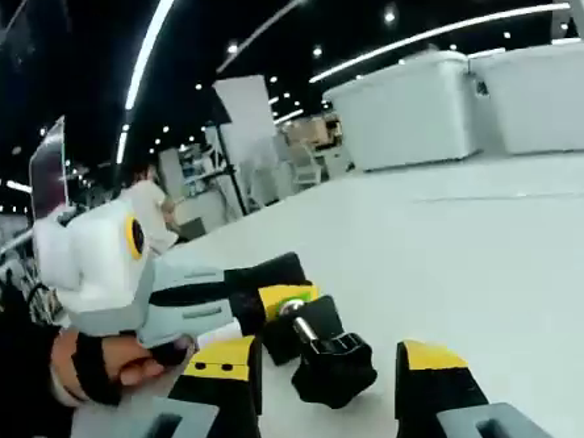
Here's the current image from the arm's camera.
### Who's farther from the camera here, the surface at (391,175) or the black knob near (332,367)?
The surface at (391,175)

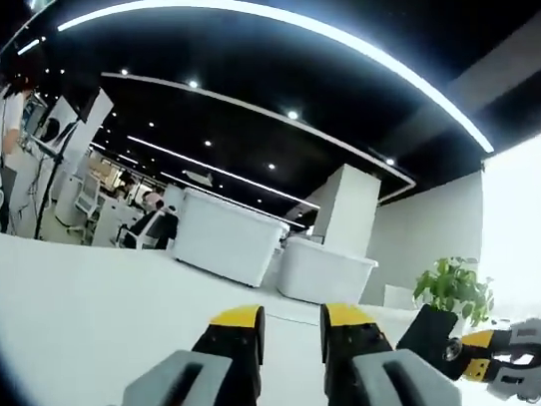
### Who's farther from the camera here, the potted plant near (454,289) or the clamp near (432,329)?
The potted plant

